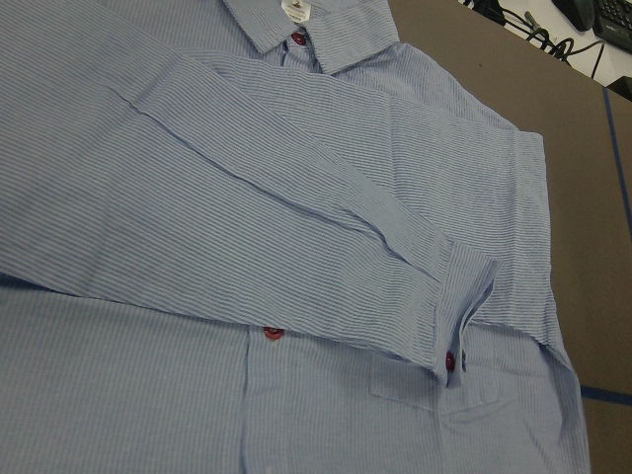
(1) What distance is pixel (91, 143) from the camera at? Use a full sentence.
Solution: Pixel (91, 143) is at a depth of 0.269 m.
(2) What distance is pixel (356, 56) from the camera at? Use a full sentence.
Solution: Pixel (356, 56) is at a depth of 0.392 m.
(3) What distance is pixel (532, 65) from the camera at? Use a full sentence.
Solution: Pixel (532, 65) is at a depth of 0.534 m.
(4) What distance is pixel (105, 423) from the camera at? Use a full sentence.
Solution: Pixel (105, 423) is at a depth of 0.229 m.
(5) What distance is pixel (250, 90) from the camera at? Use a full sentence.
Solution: Pixel (250, 90) is at a depth of 0.336 m.
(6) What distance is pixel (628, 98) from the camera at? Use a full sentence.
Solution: Pixel (628, 98) is at a depth of 0.714 m.
